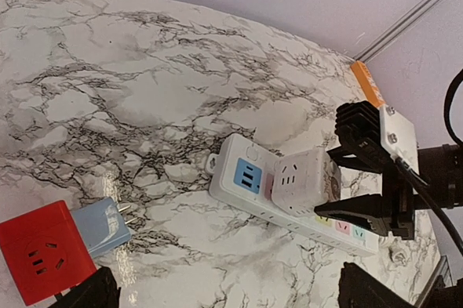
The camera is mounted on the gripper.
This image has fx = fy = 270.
Operator: What is the camera-relative position of the white plug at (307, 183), in millimetres, with the axes x forward, y left, z up?
Robot: [245, -78, -36]
Operator: Tell me the x, y, z offset in millimetres from the gripper's fingertips to the power strip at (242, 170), along camera axes x forward, y left, z up.
Robot: [200, -17, 26]
